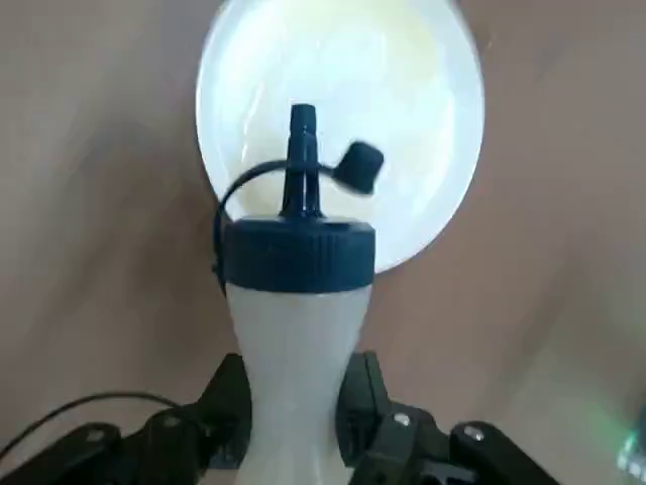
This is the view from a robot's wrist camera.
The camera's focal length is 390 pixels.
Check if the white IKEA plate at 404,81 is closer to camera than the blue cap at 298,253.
no
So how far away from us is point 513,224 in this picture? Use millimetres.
319
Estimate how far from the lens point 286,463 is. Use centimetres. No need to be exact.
11
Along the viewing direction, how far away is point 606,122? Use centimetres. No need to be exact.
33
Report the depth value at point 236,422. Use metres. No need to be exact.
0.11
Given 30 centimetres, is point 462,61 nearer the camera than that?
yes
